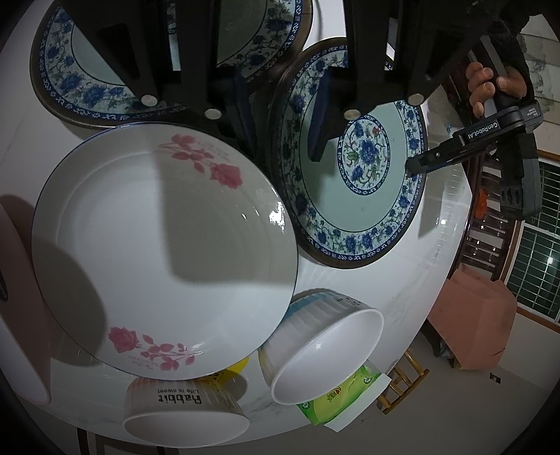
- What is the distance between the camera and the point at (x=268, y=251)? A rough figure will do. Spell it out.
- thirteen centimetres
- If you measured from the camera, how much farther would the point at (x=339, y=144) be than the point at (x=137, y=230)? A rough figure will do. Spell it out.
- five centimetres
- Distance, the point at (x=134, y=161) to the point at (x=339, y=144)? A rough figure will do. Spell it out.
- fourteen centimetres
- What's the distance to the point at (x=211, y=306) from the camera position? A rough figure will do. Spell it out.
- fourteen centimetres
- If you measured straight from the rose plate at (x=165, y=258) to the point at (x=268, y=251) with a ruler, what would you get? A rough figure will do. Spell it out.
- seven centimetres
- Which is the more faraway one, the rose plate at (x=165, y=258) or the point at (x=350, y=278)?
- the point at (x=350, y=278)
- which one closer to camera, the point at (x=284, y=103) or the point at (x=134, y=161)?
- the point at (x=134, y=161)
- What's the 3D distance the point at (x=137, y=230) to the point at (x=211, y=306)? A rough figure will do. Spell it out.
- eight centimetres
